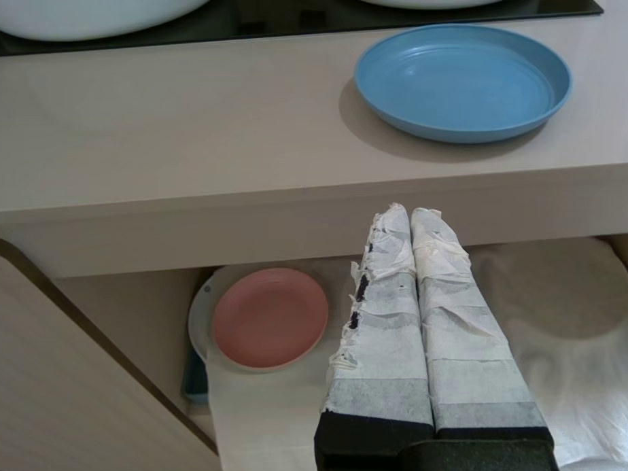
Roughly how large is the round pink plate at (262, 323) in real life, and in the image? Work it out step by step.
True size ≈ 19.8 cm
Edges: (221, 351), (319, 286)
Apparent size = √((319 − 221)² + (351 − 286)²) = 118 px
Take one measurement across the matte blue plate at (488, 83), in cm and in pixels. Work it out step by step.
True size ≈ 20.0 cm
Edges: (356, 83), (570, 83)
Apparent size = 570 − 356 = 214 px
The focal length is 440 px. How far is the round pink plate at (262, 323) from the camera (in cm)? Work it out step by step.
Depth = focal length × true size / apparent size = 440 × 19.8 / 118 = 73.8 cm
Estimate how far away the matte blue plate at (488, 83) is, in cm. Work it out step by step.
Depth = focal length × true size / apparent size = 440 × 20.0 / 214 = 41.1 cm
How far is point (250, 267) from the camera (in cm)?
80.7
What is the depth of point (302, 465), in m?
0.707
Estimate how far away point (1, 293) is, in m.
0.438
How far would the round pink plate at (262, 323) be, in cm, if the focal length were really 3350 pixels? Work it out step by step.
Depth = focal length × true size / apparent size = 3350 × 19.8 / 118 = 562.1 cm
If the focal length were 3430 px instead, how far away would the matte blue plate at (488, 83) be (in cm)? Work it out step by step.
Depth = focal length × true size / apparent size = 3430 × 20.0 / 214 = 320.6 cm
